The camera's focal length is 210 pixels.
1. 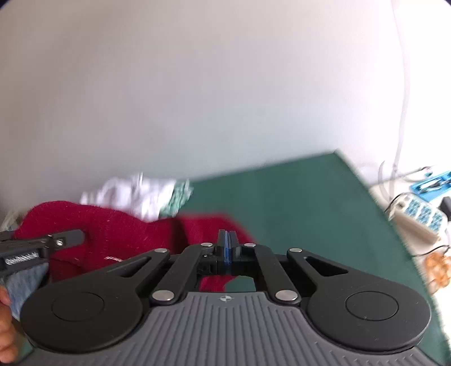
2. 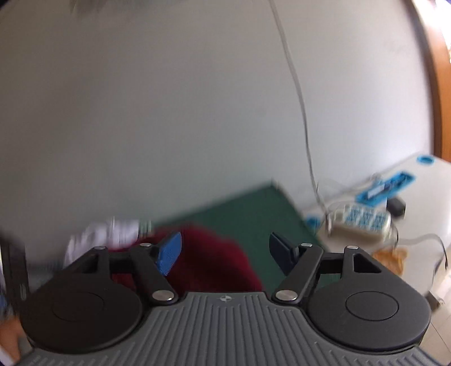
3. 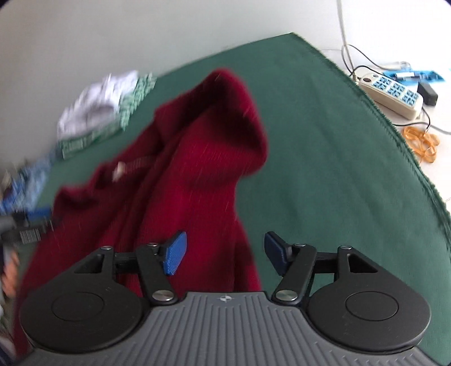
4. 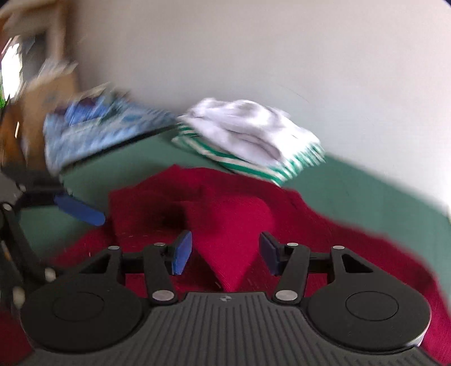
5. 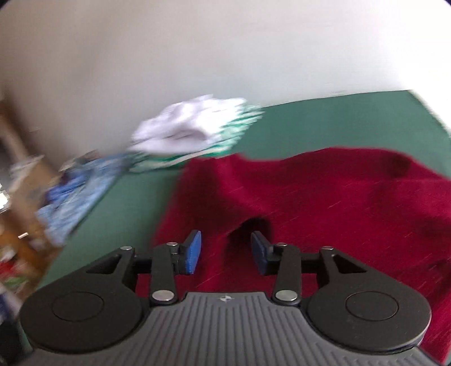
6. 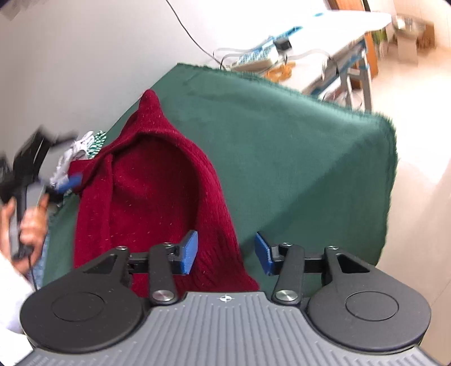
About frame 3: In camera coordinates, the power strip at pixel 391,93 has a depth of 322 millimetres.
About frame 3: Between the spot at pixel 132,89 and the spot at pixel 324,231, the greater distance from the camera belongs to the spot at pixel 132,89.
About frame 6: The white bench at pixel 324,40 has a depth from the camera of 518 millimetres.
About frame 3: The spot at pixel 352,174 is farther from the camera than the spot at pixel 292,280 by 103 millimetres.
